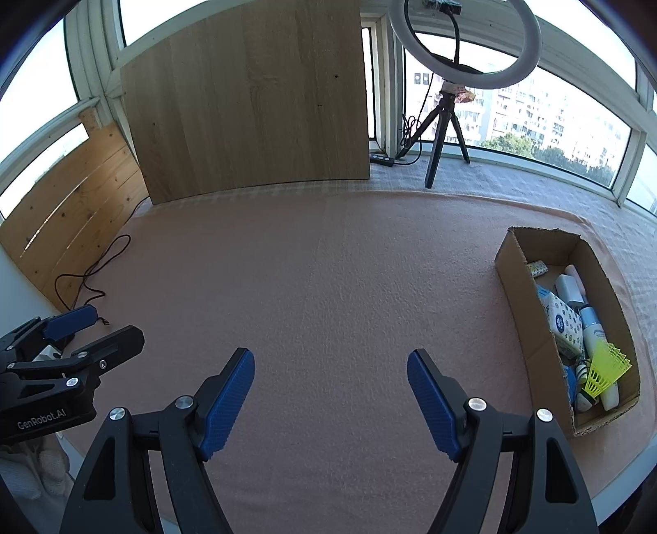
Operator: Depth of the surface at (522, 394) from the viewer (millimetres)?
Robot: 194
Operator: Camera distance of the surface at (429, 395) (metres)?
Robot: 0.083
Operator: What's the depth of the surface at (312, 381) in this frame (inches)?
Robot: 9.4
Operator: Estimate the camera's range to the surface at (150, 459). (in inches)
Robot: 7.2
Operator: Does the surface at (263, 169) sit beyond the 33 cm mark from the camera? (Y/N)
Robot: Y
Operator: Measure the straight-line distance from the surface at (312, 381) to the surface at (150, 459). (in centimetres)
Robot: 22.4
